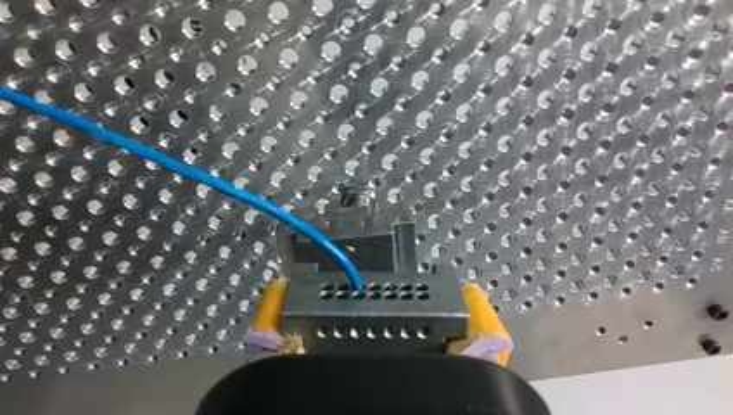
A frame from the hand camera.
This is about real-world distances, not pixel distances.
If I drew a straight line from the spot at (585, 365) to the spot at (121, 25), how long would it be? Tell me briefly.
Looks like 33.8 cm.

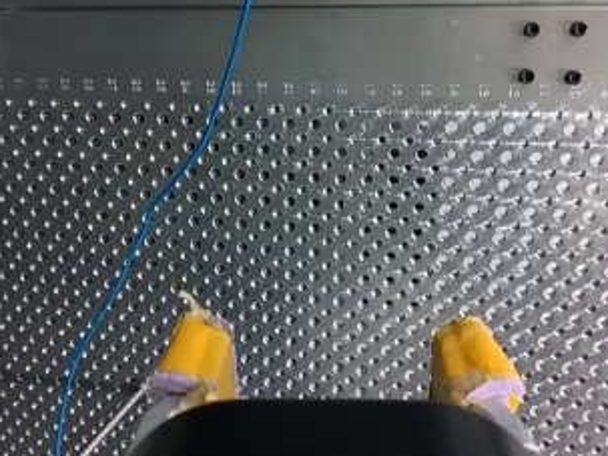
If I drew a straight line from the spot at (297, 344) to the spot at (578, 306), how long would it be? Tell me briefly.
Looks like 22.2 cm.

